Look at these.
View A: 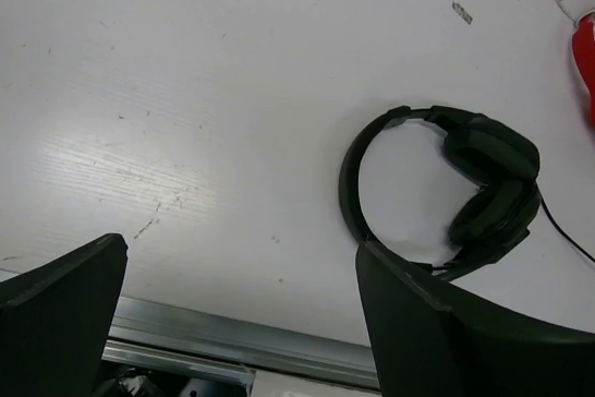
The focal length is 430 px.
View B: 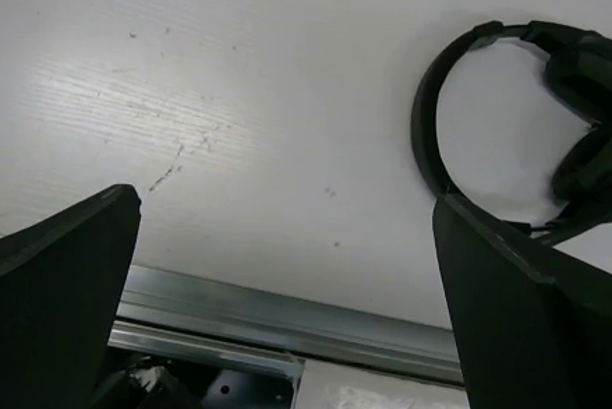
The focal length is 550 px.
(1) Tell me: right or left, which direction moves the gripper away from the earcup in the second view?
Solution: left
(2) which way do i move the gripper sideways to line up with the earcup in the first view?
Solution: right
